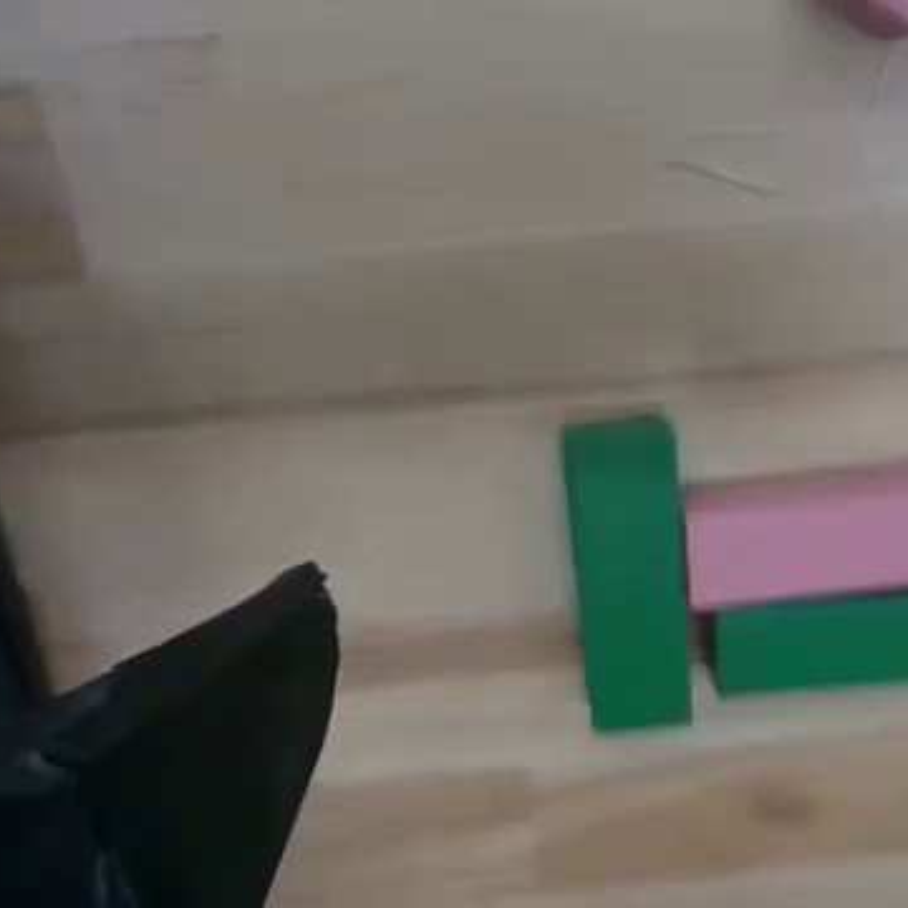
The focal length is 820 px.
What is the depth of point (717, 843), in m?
0.224
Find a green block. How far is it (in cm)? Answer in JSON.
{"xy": [624, 490], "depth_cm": 17.7}
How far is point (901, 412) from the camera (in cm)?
18.7
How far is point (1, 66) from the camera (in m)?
0.157
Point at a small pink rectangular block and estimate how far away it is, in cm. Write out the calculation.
Position in the image: (871, 528)
Edges: (845, 468), (858, 591)
Apparent size = √((858 - 845)² + (591 - 468)²) = 124 px
Real size ≈ 2.8 cm
Depth = focal length × real size / apparent size = 820 × 2.8 / 124 = 18.5 cm
